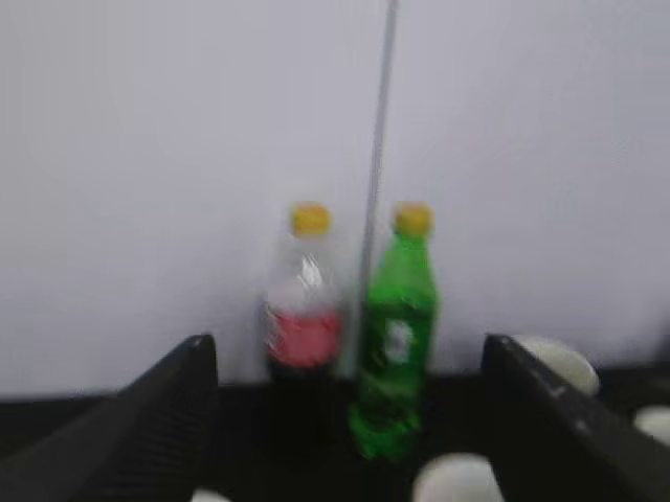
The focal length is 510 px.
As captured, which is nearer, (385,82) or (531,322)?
(385,82)

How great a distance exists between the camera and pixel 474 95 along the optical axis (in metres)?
0.50

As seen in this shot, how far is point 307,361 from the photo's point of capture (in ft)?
1.58

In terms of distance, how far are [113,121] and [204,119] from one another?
0.08m

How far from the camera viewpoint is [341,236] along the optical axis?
53.6cm

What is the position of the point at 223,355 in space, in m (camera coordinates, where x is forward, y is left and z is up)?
(0.579, 0.125, -0.136)

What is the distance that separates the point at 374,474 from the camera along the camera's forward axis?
0.48 metres

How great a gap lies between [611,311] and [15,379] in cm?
68.8

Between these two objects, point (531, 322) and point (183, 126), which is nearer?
point (183, 126)

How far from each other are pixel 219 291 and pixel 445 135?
0.927ft

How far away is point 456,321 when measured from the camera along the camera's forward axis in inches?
23.71

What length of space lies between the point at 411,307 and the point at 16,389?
1.444 ft

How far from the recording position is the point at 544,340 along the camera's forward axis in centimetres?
63.5

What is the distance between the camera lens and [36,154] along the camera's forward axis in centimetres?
46.2

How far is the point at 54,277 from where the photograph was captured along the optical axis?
1.692 ft

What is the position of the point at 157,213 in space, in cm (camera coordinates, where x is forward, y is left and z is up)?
(50.1, 17.2, 1.9)

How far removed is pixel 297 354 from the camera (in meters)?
0.48

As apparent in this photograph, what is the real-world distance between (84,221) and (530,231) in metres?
0.46

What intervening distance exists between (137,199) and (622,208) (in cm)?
50.9

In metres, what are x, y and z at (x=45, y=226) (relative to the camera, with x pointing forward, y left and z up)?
(0.492, 0.274, 0.007)

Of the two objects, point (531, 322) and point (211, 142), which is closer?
point (211, 142)
